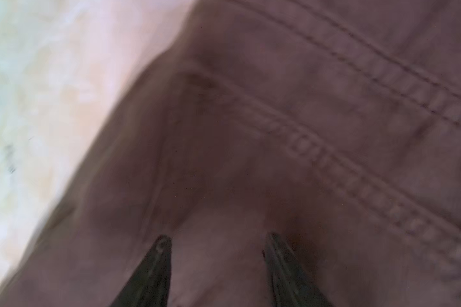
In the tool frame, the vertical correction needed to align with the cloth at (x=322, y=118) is 49mm up.
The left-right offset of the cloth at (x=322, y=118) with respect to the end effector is 47mm to the right.
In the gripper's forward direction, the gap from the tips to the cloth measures 28mm.
